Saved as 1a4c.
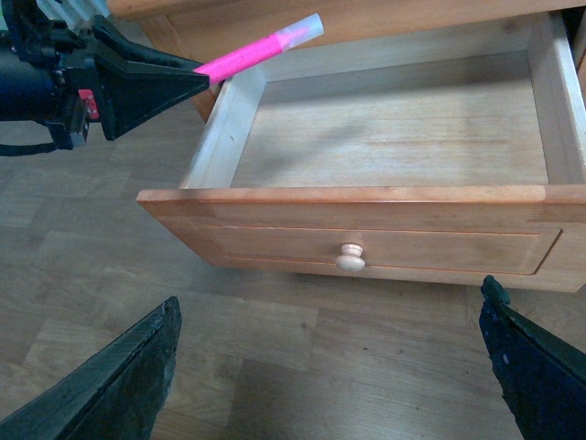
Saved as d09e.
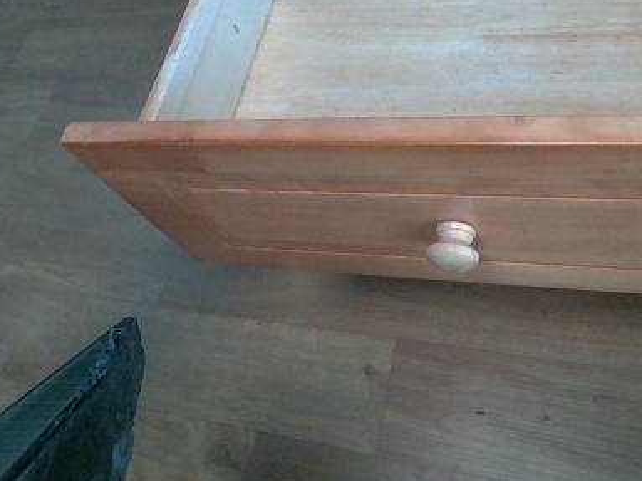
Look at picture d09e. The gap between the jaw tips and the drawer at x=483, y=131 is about 6.6 inches.
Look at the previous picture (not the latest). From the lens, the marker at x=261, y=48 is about 10.7 inches away.
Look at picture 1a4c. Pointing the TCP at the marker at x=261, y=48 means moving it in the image up.
